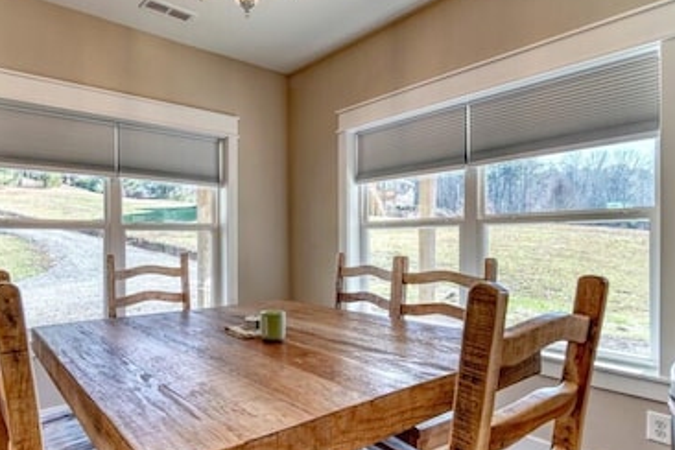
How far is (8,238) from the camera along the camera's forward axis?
7.41ft

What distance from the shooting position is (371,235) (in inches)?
131

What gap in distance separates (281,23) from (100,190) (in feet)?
5.23

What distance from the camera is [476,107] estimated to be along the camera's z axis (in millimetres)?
2750

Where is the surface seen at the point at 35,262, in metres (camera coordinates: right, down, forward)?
(-1.82, 0.23, 2.36)

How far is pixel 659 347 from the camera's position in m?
2.15

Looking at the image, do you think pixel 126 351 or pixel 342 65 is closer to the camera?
pixel 126 351

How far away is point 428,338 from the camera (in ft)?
4.89

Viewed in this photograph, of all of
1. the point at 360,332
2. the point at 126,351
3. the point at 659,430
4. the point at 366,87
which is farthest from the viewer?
the point at 366,87

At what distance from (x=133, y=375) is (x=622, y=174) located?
2283 mm

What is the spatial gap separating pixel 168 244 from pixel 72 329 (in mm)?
1566

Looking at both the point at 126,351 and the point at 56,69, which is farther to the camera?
the point at 56,69

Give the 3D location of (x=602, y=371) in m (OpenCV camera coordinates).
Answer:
(1.15, 0.67, 2.24)

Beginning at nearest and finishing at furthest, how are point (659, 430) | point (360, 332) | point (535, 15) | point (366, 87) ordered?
point (360, 332)
point (659, 430)
point (535, 15)
point (366, 87)

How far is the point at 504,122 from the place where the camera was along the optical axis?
264 cm

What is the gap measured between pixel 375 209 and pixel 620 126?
4.80 ft

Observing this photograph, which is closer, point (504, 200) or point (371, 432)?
point (371, 432)

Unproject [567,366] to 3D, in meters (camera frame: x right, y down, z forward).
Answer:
(0.43, 0.28, 0.95)

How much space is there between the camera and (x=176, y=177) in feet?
9.88

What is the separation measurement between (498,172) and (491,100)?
1.30ft

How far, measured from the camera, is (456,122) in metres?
2.84

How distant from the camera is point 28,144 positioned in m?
2.33

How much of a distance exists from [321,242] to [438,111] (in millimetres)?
1224
